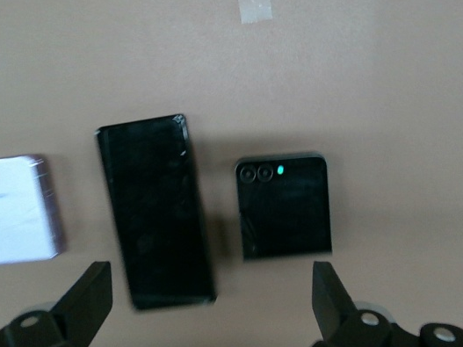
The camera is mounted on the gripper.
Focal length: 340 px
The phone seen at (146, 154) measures 2.8 inches across.
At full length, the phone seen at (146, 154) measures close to 6.1 inches.
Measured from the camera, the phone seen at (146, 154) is 10.4 inches away.
